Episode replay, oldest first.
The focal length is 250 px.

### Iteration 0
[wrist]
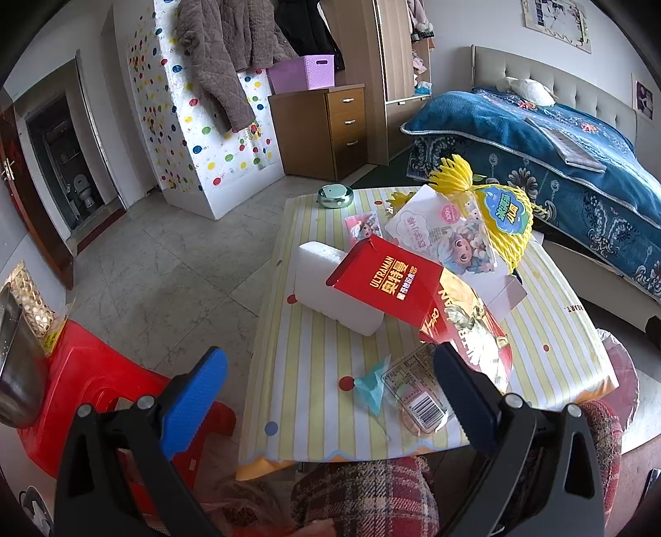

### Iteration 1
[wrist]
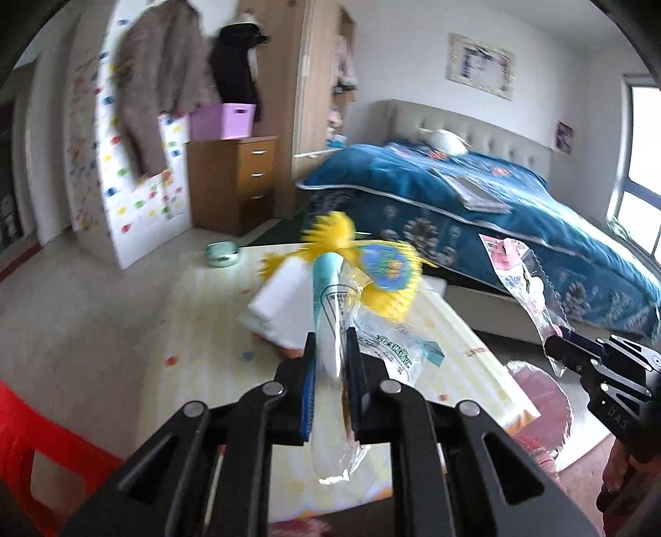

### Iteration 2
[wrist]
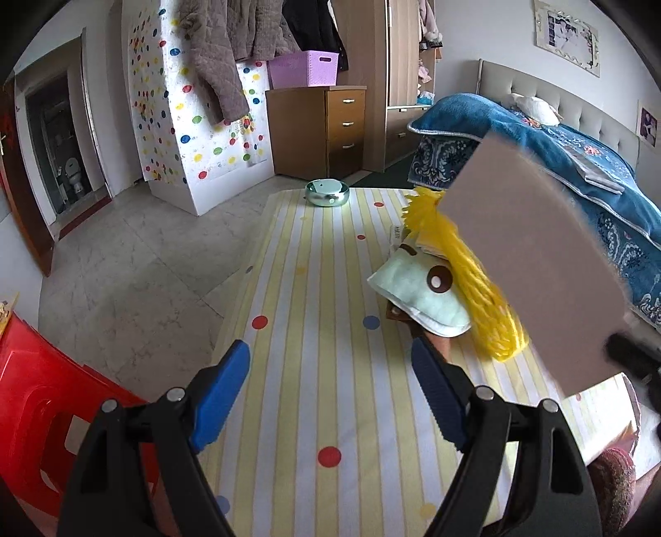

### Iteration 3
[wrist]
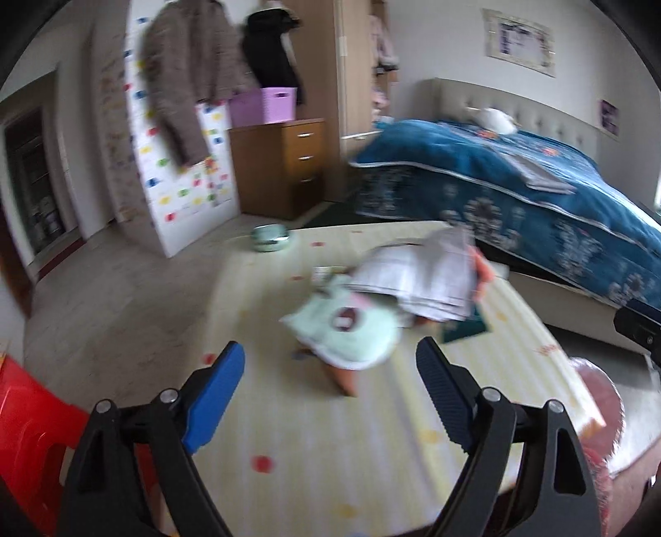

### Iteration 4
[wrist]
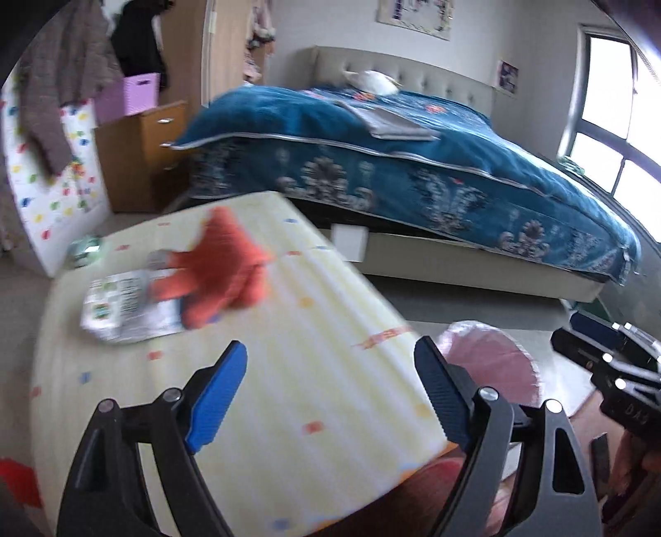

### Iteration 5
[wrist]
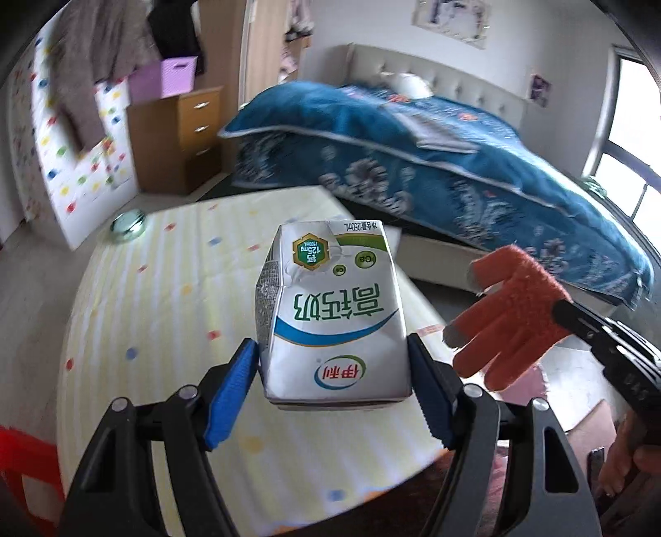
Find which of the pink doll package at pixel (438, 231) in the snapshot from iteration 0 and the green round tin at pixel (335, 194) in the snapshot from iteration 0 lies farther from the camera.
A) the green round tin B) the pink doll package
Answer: A
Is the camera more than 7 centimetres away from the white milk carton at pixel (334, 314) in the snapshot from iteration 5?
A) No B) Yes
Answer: B
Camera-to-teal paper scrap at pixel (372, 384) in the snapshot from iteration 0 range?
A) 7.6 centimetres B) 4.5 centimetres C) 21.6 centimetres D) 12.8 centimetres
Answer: C
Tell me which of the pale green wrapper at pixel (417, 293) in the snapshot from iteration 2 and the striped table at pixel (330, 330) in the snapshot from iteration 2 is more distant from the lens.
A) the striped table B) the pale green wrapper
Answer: A
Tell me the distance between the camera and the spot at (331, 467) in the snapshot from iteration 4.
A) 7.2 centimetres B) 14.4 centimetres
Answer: B
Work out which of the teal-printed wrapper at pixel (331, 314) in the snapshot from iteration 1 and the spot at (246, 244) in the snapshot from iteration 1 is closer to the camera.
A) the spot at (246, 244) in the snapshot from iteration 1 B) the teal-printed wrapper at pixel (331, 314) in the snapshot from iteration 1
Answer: B
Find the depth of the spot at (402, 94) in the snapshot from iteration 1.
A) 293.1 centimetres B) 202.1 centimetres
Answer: B
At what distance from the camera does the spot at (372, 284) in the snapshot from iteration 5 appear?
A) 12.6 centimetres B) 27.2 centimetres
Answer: A
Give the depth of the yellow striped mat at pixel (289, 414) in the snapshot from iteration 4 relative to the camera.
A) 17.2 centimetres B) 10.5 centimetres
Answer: A
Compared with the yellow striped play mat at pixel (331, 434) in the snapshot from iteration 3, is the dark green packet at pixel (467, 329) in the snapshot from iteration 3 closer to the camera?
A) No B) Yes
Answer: A
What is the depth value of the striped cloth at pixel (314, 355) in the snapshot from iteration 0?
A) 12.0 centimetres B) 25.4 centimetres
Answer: B
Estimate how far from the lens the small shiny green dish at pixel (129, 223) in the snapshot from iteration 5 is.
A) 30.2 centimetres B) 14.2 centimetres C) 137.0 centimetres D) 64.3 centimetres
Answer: A
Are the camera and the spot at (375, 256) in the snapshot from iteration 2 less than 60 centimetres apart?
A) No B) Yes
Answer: B
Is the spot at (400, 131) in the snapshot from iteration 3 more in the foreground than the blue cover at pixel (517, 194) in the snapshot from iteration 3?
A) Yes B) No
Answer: B
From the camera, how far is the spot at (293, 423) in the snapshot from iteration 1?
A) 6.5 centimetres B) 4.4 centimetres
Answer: A
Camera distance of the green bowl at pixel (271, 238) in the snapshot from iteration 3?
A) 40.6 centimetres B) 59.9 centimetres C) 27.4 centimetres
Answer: A
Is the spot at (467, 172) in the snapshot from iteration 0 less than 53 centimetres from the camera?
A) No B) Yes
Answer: B
